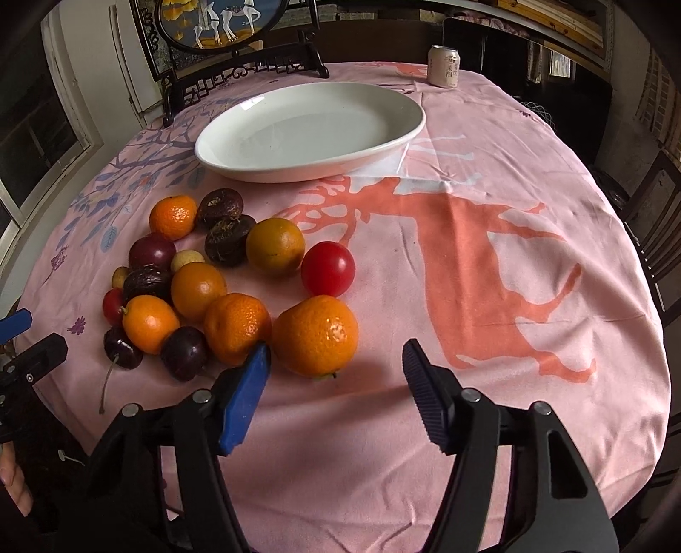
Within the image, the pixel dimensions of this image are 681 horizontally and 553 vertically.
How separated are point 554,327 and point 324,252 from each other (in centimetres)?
15.3

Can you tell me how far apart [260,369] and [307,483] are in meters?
0.06

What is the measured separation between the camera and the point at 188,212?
183 mm

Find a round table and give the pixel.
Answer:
(567, 312)

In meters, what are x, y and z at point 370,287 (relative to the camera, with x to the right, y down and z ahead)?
(0.020, 0.006, 0.155)

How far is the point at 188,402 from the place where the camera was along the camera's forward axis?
0.07 m

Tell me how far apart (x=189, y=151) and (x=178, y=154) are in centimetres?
2.2

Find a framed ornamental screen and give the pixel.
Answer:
(238, 55)

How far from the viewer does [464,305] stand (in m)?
0.14

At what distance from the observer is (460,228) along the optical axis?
0.17 m

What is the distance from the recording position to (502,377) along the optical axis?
0.11 metres

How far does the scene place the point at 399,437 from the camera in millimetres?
100

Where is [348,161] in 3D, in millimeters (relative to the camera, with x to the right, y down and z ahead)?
(8, -86, 179)

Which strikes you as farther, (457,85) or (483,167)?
(457,85)

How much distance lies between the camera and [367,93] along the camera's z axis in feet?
0.96

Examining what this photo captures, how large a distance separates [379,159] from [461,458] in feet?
0.69

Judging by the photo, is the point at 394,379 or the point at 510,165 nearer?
the point at 394,379

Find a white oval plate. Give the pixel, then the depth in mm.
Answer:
(396, 141), 185 mm

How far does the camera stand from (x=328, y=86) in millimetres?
309
